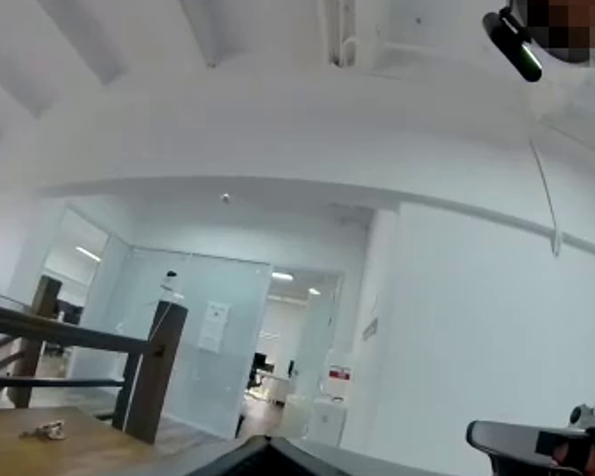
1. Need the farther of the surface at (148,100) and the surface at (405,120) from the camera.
the surface at (148,100)
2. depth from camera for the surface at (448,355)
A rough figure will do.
1.2m
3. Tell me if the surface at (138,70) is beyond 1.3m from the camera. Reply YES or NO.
YES
